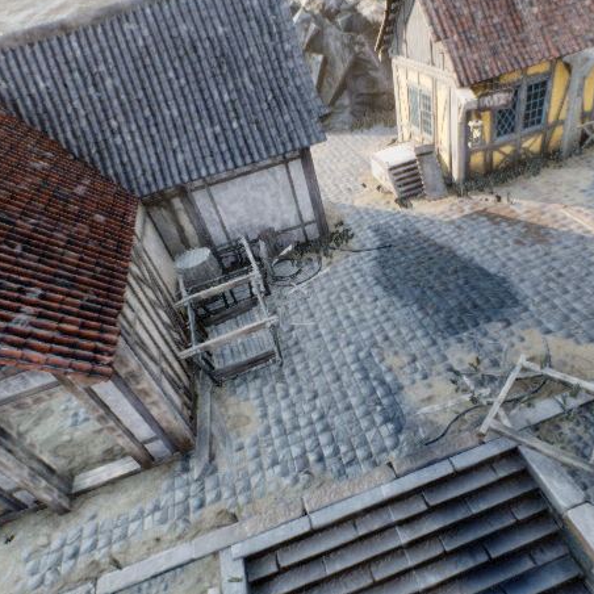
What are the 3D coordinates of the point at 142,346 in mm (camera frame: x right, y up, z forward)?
(-2374, -777, 6756)

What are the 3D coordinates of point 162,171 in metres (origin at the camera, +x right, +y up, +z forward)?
(-2.83, 2.66, 9.32)

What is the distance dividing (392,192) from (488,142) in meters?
3.02

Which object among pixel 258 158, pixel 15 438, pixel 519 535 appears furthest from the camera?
pixel 258 158

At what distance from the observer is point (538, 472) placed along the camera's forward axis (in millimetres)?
5691

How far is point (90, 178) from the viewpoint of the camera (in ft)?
28.9

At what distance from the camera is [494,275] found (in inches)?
356

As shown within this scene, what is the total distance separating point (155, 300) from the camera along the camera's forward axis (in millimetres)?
8416

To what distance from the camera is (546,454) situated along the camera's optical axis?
573 cm

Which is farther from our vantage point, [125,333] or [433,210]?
[433,210]

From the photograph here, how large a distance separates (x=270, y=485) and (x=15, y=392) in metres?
3.84

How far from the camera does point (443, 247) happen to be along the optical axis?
1026 cm

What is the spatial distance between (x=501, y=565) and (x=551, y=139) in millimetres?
11558

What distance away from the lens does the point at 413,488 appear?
600cm

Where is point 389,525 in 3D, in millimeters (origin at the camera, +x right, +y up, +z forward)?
(1360, -3318, 5926)

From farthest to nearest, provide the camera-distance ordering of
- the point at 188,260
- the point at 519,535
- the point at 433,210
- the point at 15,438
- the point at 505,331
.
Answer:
the point at 433,210 → the point at 188,260 → the point at 505,331 → the point at 15,438 → the point at 519,535

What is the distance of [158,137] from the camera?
934 centimetres

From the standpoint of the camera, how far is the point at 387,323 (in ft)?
28.6

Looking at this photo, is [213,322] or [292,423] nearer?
[292,423]

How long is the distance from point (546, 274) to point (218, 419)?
7.39 metres

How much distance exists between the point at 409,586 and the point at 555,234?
8193mm

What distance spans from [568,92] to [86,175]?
40.8 ft

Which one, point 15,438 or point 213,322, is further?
point 213,322
